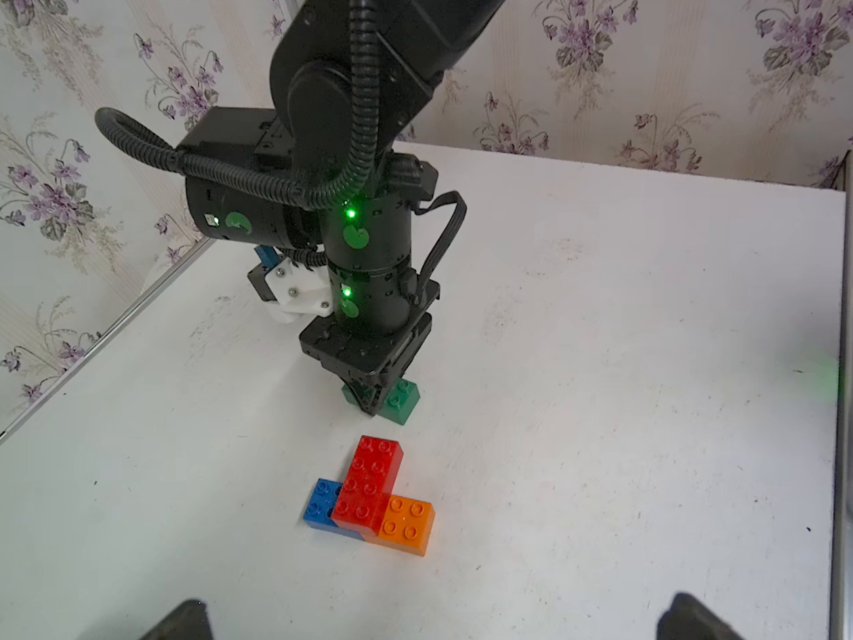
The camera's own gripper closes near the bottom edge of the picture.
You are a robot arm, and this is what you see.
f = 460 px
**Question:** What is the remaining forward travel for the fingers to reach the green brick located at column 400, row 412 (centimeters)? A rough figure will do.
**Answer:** About 27 cm along the axis.

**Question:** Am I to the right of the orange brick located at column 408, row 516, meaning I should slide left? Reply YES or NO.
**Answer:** YES

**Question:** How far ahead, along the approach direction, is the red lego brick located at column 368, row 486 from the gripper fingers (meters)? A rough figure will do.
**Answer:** 0.20 m more.

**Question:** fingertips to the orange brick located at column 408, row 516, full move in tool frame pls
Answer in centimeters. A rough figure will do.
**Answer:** The fingertips will meet the orange brick located at column 408, row 516 after a gripper-frame move of 2 cm to the left, 16 cm down and 19 cm forward.

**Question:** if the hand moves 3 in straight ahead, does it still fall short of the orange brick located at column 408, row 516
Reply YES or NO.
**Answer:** YES

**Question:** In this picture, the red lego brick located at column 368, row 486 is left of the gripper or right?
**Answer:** Looks like left.

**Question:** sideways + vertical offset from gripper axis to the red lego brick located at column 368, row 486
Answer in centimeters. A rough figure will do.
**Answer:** It's 5 cm to the left and 14 cm down in the gripper's frame.

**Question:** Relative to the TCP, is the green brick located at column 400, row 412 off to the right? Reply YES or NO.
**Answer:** NO

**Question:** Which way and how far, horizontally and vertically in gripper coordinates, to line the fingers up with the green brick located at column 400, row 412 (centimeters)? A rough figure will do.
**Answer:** To line the gripper up with the green brick located at column 400, row 412 in its own frame, it should move 3 cm to the left and 13 cm down.

